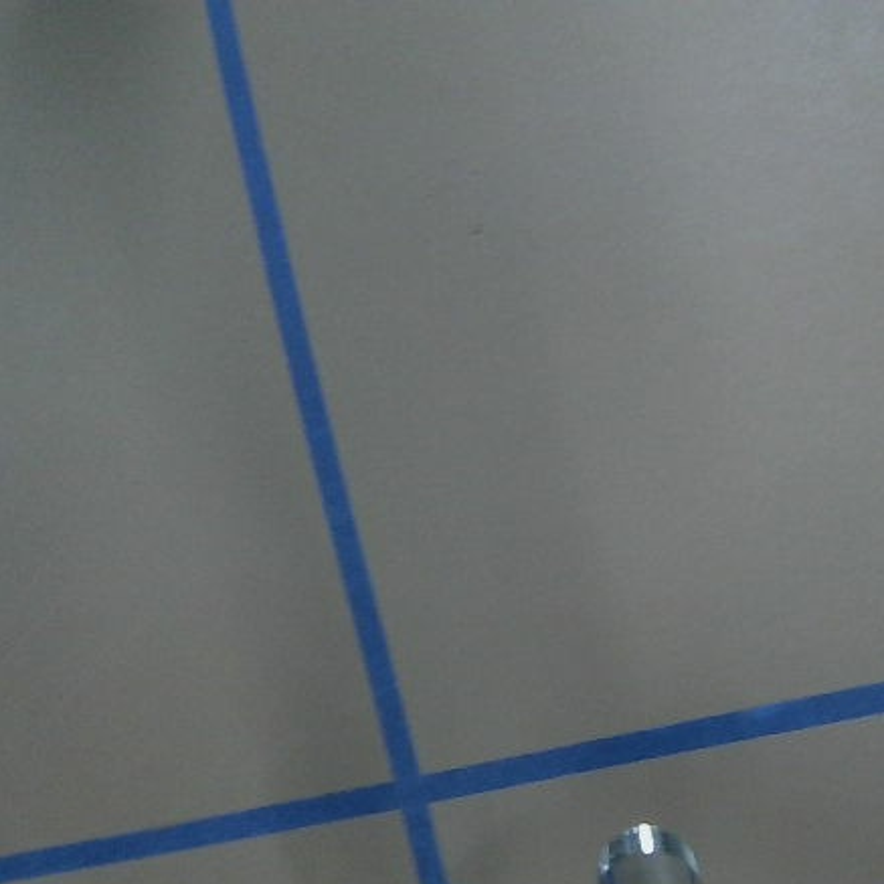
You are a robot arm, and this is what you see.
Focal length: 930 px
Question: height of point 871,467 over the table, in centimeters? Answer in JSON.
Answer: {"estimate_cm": 0.0}

